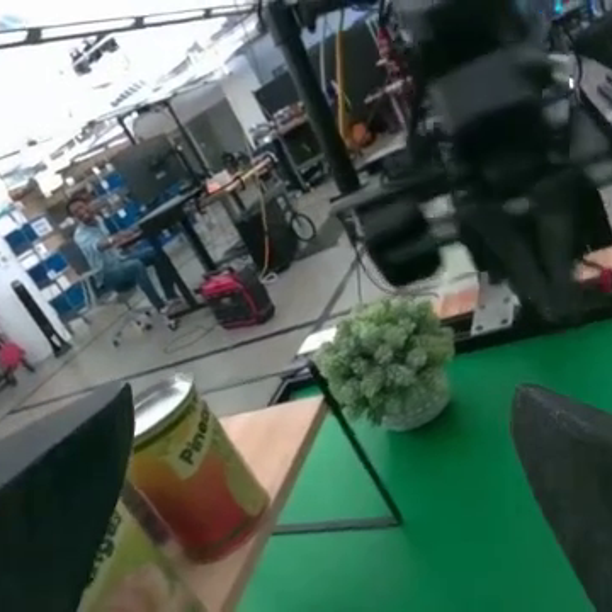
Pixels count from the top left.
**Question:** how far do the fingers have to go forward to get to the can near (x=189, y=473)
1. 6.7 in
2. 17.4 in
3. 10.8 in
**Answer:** 1.

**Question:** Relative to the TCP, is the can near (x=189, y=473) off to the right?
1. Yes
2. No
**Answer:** 2.

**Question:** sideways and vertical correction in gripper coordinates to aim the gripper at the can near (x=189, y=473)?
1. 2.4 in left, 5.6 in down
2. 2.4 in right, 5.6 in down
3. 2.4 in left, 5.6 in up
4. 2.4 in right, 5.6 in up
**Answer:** 1.

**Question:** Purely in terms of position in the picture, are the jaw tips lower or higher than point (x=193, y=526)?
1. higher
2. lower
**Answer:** 1.

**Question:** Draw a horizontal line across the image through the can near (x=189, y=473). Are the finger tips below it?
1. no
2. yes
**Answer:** 1.

